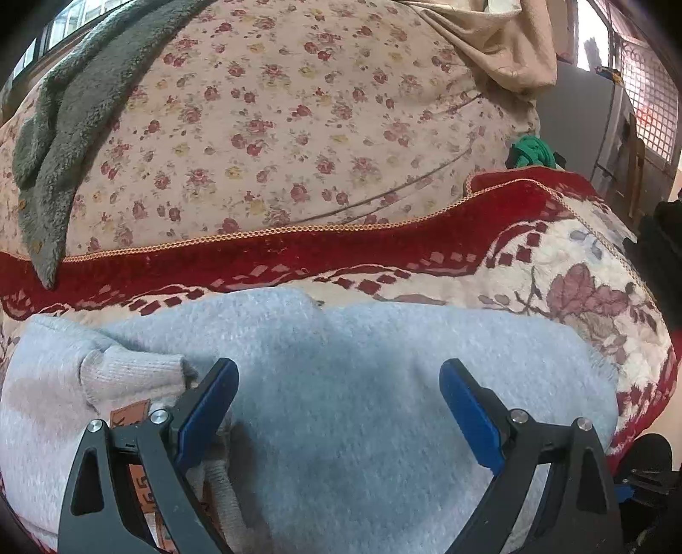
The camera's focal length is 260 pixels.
Guess how far the ribbed cuff near (x=131, y=375) is from the lens. Report lengths in centimeters. Number only.
9.5

how far away is the spot at pixel (x=275, y=373) from the camera in this shot
Report lengths in centimeters. Number only.
15.2

Hey, which is nearer the camera, the spot at pixel (x=351, y=273) or the spot at pixel (x=276, y=319)?
spot at pixel (x=276, y=319)

Who is nearer to the camera, the floral sheet near (x=298, y=106) or the light grey fleece pants near (x=341, y=383)?
light grey fleece pants

i need the depth for the spot at pixel (x=247, y=451)
Report lengths in centimeters. Number only.
12.5

Does the spot at pixel (x=122, y=341) or the spot at pixel (x=330, y=475) sit farther from the camera?
spot at pixel (x=122, y=341)

Is the gap between the camera and the spot at pixel (x=344, y=456) smaller than 9cm? Answer yes or no.
no

